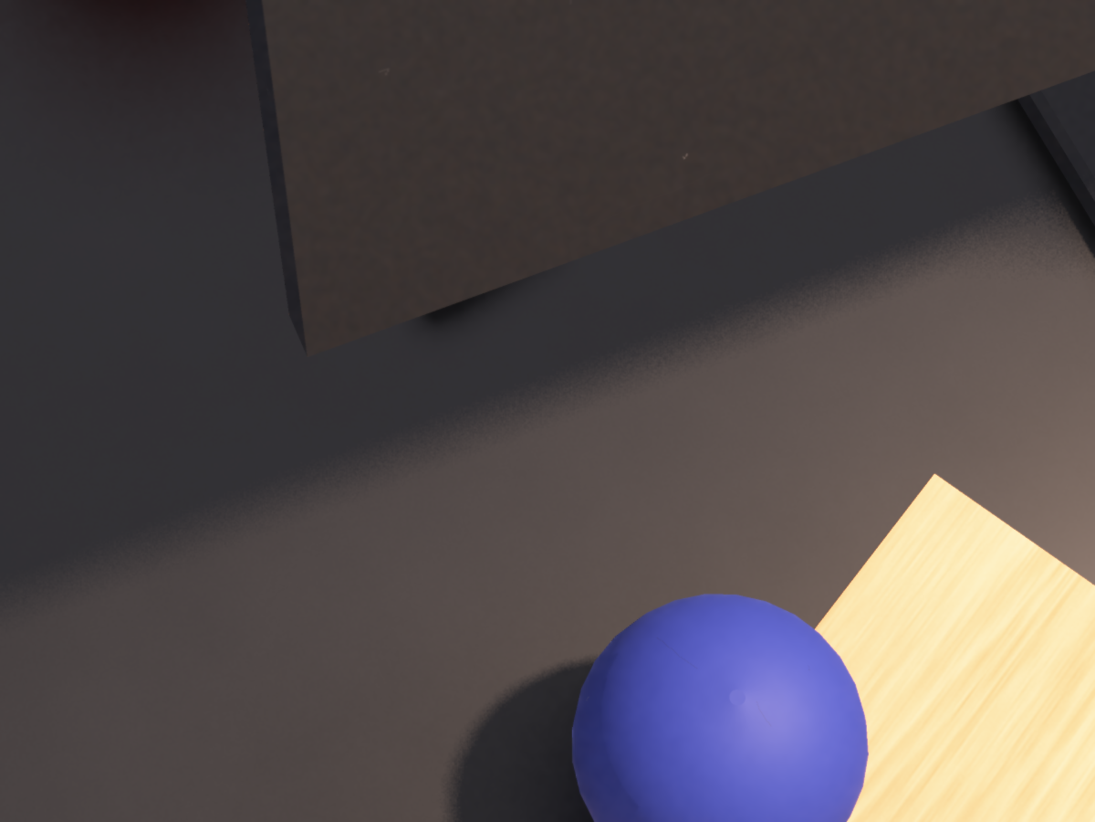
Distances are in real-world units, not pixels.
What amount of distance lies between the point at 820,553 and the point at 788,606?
14mm

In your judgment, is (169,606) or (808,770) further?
(169,606)

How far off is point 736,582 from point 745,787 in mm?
79

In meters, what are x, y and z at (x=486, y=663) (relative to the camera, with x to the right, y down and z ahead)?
(-0.013, 0.053, 0.455)

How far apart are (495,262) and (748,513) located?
14.8 cm

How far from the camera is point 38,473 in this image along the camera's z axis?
46.9cm

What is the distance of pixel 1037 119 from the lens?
512 mm

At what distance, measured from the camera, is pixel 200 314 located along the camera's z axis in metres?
0.486

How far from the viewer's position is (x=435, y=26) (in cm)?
27.7

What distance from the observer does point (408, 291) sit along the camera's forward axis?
338mm

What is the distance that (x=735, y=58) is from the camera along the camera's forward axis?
1.038 ft

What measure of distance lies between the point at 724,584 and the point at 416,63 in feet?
0.680

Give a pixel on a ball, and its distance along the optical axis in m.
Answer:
(719,720), 0.393 m

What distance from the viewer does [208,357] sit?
482mm

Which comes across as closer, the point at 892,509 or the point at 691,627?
the point at 691,627

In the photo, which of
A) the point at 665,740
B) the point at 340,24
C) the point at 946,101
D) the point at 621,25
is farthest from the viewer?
the point at 665,740

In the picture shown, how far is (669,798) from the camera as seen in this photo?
0.395 meters

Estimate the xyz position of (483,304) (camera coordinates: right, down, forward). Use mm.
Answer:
(-14, -24, 491)
